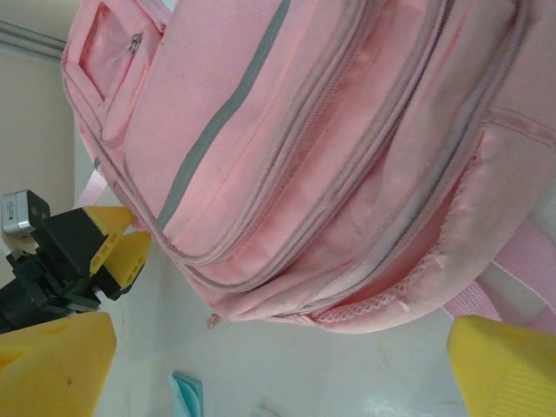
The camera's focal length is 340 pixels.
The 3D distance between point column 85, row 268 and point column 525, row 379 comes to 29.6 centimetres.
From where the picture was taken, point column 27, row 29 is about 61.6 centimetres away.
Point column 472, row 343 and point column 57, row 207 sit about 74.4 centimetres from each other.
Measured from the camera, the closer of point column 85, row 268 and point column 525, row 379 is point column 525, row 379.
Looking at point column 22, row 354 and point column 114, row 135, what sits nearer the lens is point column 22, row 354.
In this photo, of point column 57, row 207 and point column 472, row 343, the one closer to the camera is point column 472, row 343.
